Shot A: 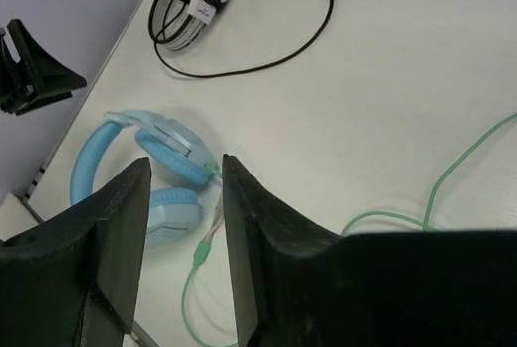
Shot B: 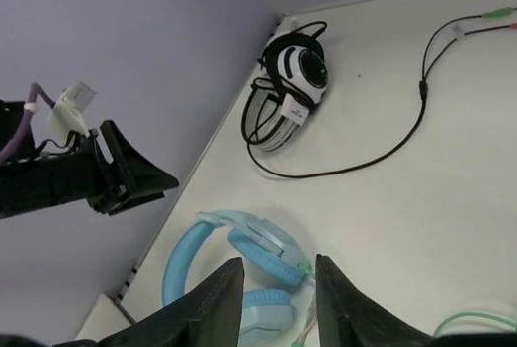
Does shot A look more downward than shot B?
yes

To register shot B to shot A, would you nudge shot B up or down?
up

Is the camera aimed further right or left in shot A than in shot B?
right

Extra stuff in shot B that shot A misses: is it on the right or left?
left

